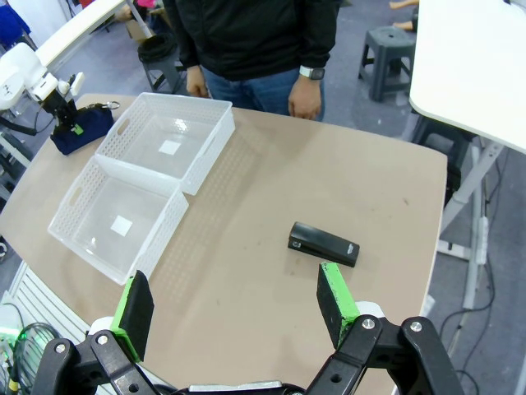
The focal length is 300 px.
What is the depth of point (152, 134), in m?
0.720
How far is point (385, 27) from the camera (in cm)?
157.7
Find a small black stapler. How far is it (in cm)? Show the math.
Position in the image: (307, 239)
Edge pixels: (290, 234), (357, 255)
Apparent size = √((357 − 290)² + (255 − 234)²) = 70 px
Actual size ≈ 11.0 cm
Depth = focal length × actual size ÷ apparent size = 300 × 11.0 ÷ 70 = 47.1 cm
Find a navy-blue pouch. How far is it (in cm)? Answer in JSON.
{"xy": [95, 119], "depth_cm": 74.6}
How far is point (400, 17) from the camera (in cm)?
229.4
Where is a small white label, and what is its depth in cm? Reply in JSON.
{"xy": [121, 225], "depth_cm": 59.9}
